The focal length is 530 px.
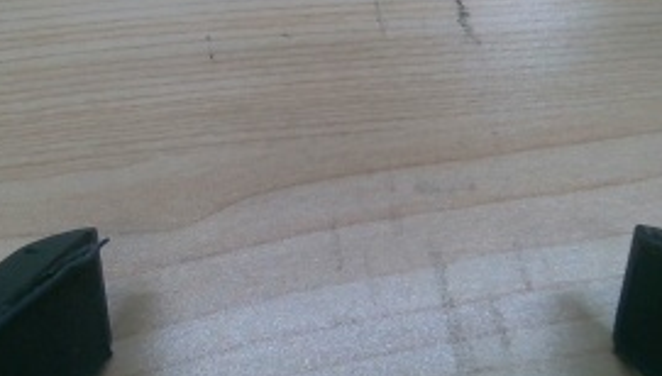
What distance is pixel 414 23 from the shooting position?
14.3cm

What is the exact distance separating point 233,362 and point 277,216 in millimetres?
32

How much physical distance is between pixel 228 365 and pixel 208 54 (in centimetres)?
7.8

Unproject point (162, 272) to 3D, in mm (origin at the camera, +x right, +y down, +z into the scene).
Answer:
(-35, 18, 109)

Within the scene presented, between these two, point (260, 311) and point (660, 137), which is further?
point (660, 137)

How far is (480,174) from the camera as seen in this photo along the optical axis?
12.3 centimetres

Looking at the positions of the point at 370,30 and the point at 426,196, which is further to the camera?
the point at 370,30

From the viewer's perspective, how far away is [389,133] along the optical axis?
0.417ft

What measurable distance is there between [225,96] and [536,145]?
75 millimetres

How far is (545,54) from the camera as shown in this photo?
140 mm

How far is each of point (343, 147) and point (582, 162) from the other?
0.055 meters

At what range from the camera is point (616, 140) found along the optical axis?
129 mm

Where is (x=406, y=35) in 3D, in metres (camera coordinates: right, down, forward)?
(0.019, -0.039, 0.141)

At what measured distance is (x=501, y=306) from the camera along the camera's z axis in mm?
108

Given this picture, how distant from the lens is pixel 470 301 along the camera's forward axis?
0.109 meters

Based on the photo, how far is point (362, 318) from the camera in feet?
0.347

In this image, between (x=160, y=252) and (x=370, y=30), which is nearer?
(x=160, y=252)

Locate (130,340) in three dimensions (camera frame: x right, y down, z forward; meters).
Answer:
(-0.040, 0.030, 0.102)

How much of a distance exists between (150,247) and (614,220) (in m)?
0.101

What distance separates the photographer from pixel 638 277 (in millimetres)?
86
